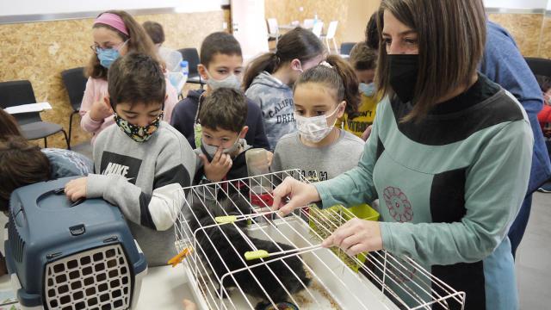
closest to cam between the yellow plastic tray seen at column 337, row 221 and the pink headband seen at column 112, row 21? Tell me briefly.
I'd say the yellow plastic tray.
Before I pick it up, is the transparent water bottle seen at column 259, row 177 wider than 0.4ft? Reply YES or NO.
NO
